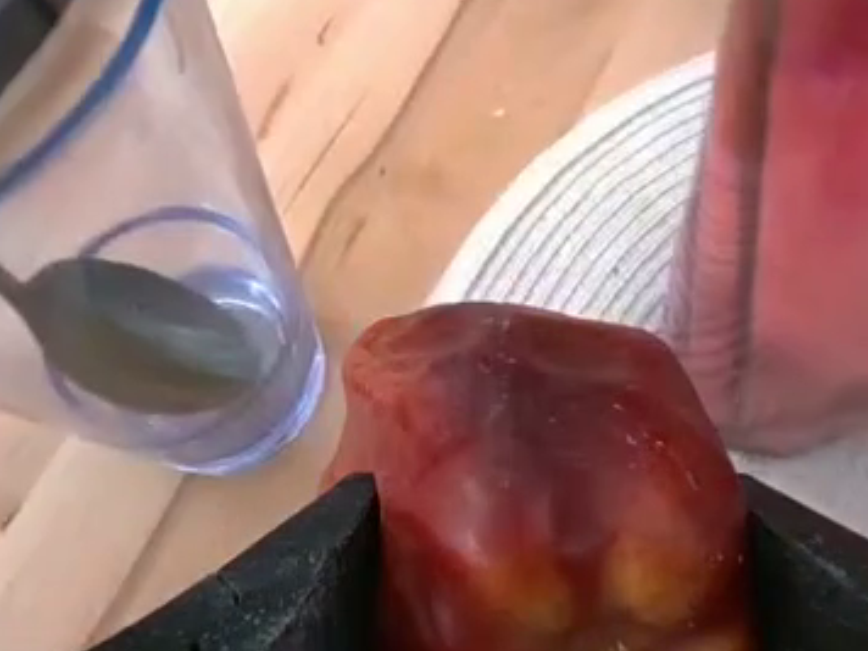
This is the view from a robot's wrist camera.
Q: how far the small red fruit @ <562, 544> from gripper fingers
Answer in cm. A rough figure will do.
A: 3 cm
